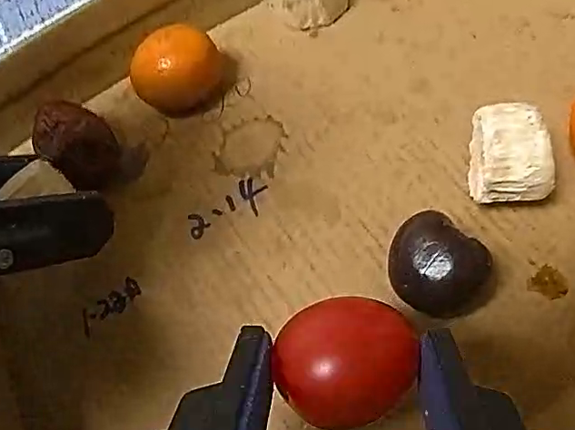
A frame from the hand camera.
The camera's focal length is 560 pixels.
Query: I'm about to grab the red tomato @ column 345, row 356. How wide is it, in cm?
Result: The physical width of the red tomato @ column 345, row 356 comes out to 3.1 cm.
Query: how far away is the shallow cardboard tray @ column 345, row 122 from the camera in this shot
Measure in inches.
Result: In this image, the depth of the shallow cardboard tray @ column 345, row 122 is roughly 7.4 in.
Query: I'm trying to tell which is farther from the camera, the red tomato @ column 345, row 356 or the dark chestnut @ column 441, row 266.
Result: Of the red tomato @ column 345, row 356 and the dark chestnut @ column 441, row 266, the more distant from the viewpoint is the dark chestnut.
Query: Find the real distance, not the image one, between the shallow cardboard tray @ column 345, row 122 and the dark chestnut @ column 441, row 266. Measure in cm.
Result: The estimated distance from the dark chestnut @ column 441, row 266 to the shallow cardboard tray @ column 345, row 122 is 7.0 cm.
